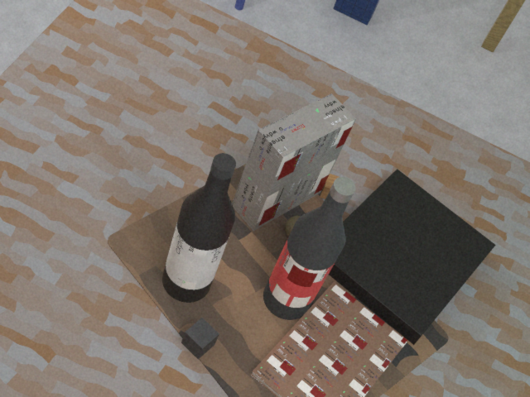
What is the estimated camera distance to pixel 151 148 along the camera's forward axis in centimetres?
147.5

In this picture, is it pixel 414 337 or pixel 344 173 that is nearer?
pixel 414 337

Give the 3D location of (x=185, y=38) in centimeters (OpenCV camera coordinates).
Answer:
(-15.0, -30.5, 164.9)

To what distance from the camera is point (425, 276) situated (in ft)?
4.62

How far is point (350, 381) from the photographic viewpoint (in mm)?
1289

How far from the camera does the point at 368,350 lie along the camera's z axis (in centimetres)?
132.7

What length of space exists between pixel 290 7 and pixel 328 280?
1.68m

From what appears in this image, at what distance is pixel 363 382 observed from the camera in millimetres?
1293

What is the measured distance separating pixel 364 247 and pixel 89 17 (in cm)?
67.8

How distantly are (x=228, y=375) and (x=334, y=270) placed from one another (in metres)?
0.25

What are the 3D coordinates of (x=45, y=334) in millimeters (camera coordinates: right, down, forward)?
(-313, 194, 1235)

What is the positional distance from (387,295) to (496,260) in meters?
0.26

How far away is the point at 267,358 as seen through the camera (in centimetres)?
127.9

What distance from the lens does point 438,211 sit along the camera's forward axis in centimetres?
149.5

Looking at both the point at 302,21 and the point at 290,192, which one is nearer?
the point at 290,192

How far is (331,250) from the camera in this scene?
3.908ft

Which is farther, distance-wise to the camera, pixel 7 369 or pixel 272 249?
pixel 272 249

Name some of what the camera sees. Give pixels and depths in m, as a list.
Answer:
- box (291, 160): 1.299 m
